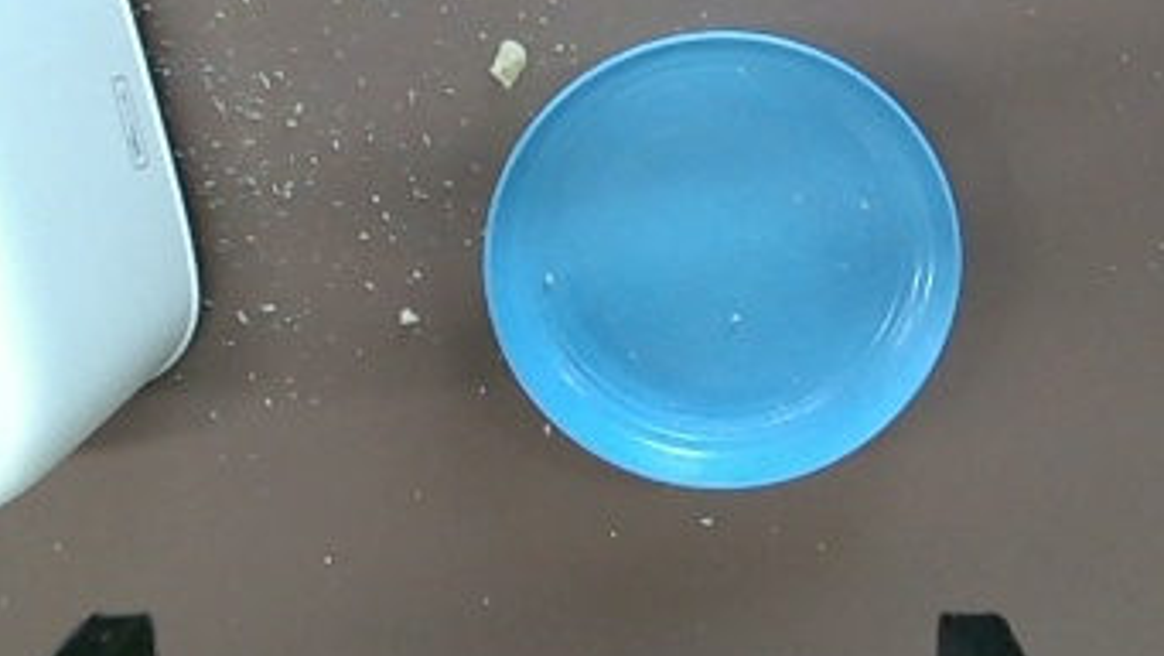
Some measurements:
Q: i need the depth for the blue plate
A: 566 millimeters.
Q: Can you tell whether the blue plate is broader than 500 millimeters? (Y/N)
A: N.
